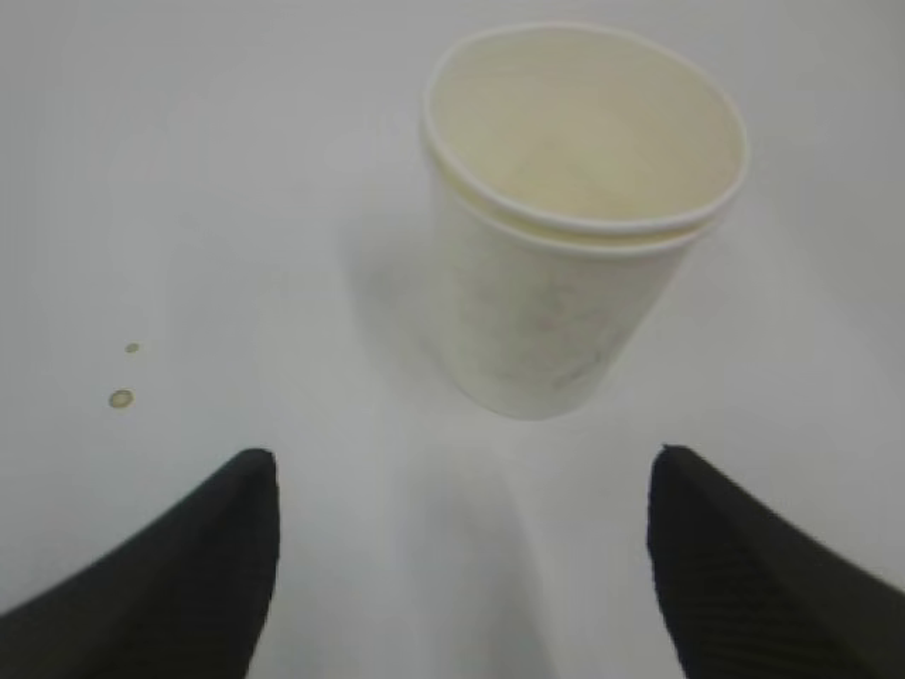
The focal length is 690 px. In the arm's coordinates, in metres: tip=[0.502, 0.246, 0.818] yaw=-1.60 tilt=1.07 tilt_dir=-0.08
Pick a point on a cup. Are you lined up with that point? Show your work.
Cup: at (588, 154)
Where the gripper would land if lowered vertically: (436, 612)
Error right in the picture ≈ 0.036 m
Error up in the picture ≈ 0.109 m
Picture right, in the arm's axes = (cos(yaw), sin(yaw)) = (cos(-1.60), sin(-1.60)) = (-0.029, -1.000)
Picture up, in the arm's axes = (-sin(yaw), cos(yaw)) = (1.000, -0.029)
Move = error right × picture right + error up × picture up = 0.036 × (-0.029, -1.000) + 0.109 × (1.000, -0.029) = (0.108, -0.039) m
Target = tip + move = (0.502, 0.246) + (0.108, -0.039) = (0.610, 0.207) m
Length of the move = √(0.108² + (-0.039)²) = 0.115 m
Lined up (within 0.02 m)? 0.115 ≥ 0.02, so no
